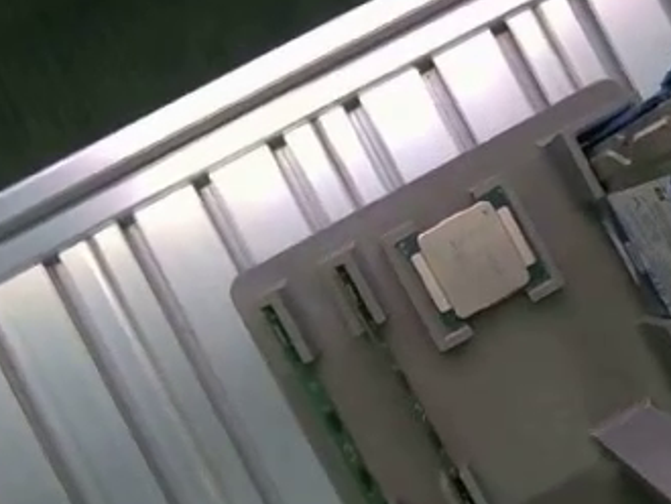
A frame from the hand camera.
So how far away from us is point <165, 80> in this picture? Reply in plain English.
49.2 in or so.

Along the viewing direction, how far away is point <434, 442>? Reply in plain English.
Approximately 14.3 in.

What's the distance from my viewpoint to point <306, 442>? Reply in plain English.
I'd say 14.9 in.

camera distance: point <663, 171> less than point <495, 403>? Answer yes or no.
Yes

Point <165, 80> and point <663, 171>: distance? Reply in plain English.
That's roughly 42.6 in.

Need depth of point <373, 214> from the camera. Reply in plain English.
Approximately 14.7 in.

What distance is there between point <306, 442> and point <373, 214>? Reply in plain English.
~4.4 in

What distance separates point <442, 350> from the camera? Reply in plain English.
About 14.1 in.

